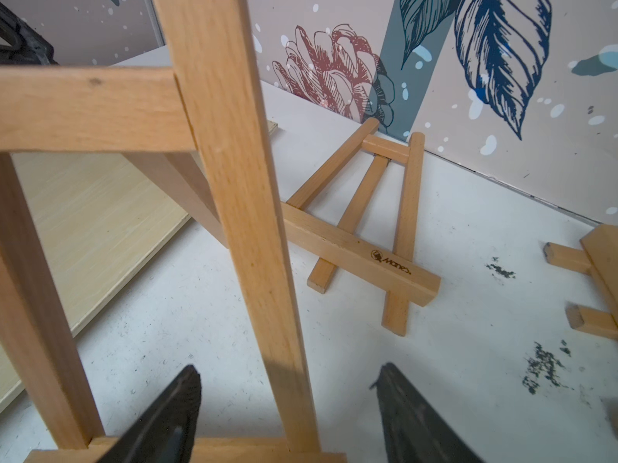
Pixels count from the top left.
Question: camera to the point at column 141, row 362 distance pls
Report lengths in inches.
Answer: 8.5 in

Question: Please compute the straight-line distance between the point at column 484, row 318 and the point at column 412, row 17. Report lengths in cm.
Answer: 37.2 cm

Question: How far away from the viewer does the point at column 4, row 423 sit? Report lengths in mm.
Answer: 184 mm

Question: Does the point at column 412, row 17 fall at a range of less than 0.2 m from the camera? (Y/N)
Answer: N

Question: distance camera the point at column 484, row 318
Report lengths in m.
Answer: 0.272 m

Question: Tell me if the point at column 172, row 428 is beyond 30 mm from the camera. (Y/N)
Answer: Y

